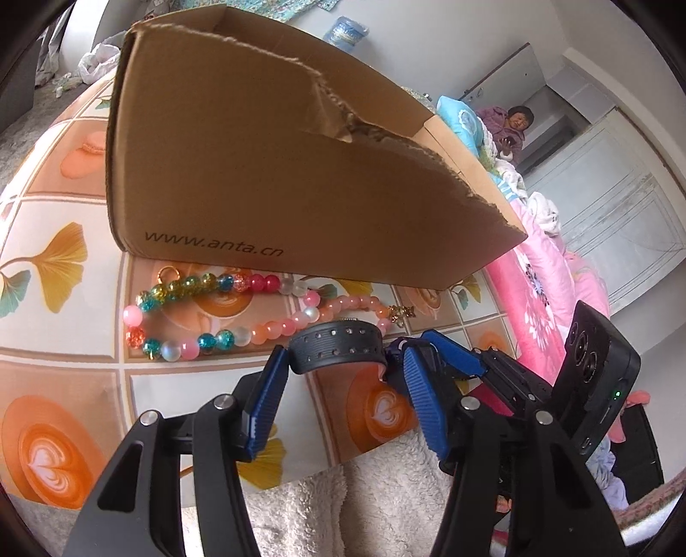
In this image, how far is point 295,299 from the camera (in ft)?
0.527

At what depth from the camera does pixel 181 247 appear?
0.385 ft

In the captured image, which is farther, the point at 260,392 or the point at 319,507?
the point at 319,507

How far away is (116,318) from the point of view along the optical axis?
9.1 centimetres

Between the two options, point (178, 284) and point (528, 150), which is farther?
point (528, 150)

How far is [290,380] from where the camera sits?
135 mm

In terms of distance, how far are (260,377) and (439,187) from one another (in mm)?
121

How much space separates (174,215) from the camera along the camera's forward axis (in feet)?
0.320

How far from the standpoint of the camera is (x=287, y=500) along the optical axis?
11.0cm

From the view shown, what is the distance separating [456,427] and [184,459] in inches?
4.34

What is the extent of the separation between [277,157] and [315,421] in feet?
0.427

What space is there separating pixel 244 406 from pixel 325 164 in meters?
0.093

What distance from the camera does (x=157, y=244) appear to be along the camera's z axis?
10.9 centimetres

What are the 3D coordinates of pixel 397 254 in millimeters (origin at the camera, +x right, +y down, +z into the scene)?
(38, -23, 180)

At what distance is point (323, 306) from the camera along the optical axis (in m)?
0.171

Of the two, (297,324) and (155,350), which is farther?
(297,324)

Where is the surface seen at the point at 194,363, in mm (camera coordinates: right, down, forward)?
(-71, 36, 108)
